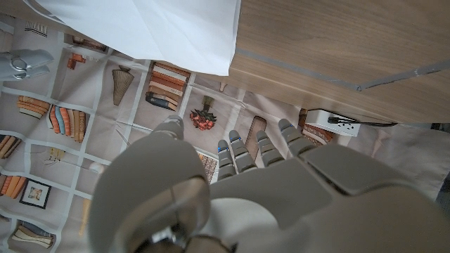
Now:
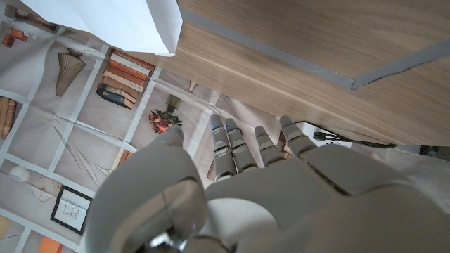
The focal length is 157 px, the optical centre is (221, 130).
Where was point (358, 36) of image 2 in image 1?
[359, 66]
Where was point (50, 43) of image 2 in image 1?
[105, 62]
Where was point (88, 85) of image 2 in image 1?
[138, 94]
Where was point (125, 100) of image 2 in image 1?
[169, 103]
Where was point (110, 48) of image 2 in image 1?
[151, 61]
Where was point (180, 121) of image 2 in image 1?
[215, 117]
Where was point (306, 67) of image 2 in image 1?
[324, 78]
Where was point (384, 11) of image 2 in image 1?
[373, 58]
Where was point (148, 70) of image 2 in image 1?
[184, 77]
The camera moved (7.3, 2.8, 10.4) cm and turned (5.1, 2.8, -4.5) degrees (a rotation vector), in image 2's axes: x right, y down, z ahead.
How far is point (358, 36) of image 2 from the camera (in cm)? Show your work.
Match in image 1: (359, 66)
Lens distortion: small, but non-square pixels can throw off triangulation
Estimated depth: about 13.8 cm
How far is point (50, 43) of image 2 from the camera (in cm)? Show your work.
Match in image 1: (105, 62)
Lens distortion: small, but non-square pixels can throw off triangulation
Estimated depth: about 46.4 cm
